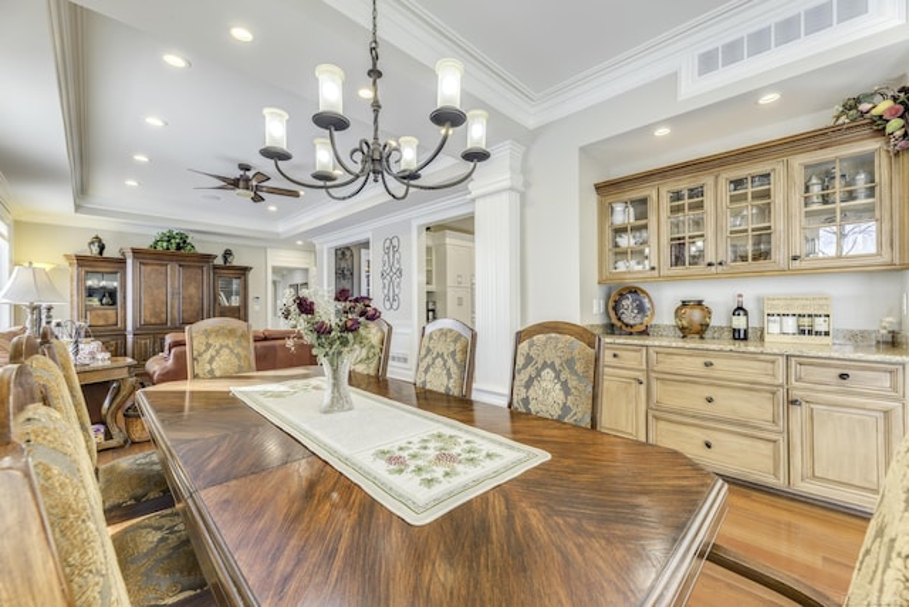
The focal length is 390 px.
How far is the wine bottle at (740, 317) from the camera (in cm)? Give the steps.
Opposite edges: (740, 293), (740, 341)
Physical size ≈ 33.4 cm
Apparent size = 341 - 293 = 48 px
Depth = focal length * physical size / apparent size = 390 * 33.4 / 48 = 271.4 cm
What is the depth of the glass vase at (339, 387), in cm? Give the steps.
Opposite edges: (335, 353), (337, 412)
Physical size ≈ 23.9 cm
Apparent size = sqrt((337 - 335)^2 + (412 - 353)^2) = 59 px
Depth = focal length * physical size / apparent size = 390 * 23.9 / 59 = 158.0 cm
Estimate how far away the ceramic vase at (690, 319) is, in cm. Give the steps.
Opposite edges: (693, 299), (693, 337)
Physical size ≈ 28.6 cm
Apparent size = 337 - 299 = 38 px
Depth = focal length * physical size / apparent size = 390 * 28.6 / 38 = 293.5 cm
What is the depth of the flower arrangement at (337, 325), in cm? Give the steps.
Opposite edges: (281, 310), (381, 319)
Physical size ≈ 39.7 cm
Apparent size = sqrt((381 - 281)^2 + (319 - 310)^2) = 100 px
Depth = focal length * physical size / apparent size = 390 * 39.7 / 100 = 154.8 cm
